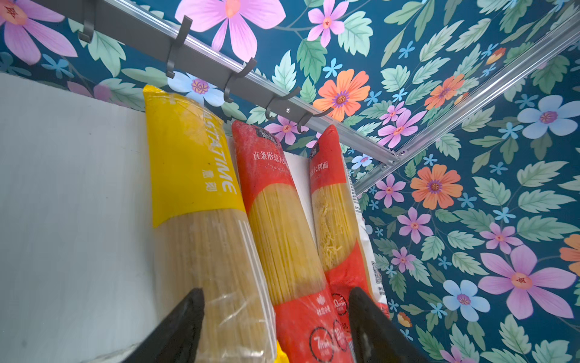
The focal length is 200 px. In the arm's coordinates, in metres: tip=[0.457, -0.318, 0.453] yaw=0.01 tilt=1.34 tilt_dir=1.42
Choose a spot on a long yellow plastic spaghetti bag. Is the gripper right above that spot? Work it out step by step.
Long yellow plastic spaghetti bag: at (309, 329)
Going straight down, the gripper lands at: (227, 329)
Error right in the picture ≈ 0.070 m
Error up in the picture ≈ 0.009 m
Picture right, in the arm's axes = (cos(yaw), sin(yaw)) = (cos(0.01), sin(0.01)) = (1.000, 0.010)
Picture up, in the arm's axes = (-sin(yaw), cos(yaw)) = (-0.010, 1.000)
Move = error right * picture right + error up * picture up = 0.070 * (1.000, 0.010) + 0.009 * (-0.010, 1.000) = (0.070, 0.010) m
Goal = tip + move = (0.457, -0.318) + (0.070, 0.010) = (0.527, -0.308) m
Distance to move = sqrt(0.070^2 + 0.010^2) = 0.071 m
Lined up (within 0.02 m)? 0.071 >= 0.02, so no
